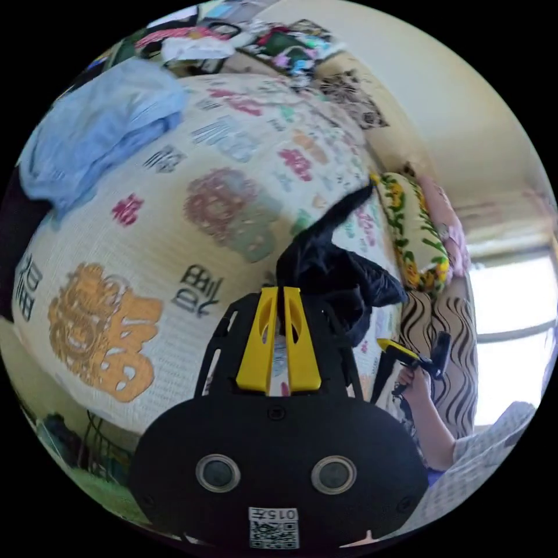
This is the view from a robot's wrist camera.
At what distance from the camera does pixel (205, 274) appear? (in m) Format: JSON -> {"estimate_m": 0.235}
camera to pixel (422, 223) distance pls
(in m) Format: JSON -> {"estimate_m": 0.819}
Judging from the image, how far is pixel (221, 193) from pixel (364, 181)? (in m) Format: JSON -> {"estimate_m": 0.957}
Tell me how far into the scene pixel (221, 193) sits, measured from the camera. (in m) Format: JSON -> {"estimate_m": 0.263}
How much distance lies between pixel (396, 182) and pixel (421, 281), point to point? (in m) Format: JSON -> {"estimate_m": 0.790}
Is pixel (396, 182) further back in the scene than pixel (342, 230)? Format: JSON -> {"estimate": true}
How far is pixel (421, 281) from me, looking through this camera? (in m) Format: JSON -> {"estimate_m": 0.979}
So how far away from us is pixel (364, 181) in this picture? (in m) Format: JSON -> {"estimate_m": 0.813}
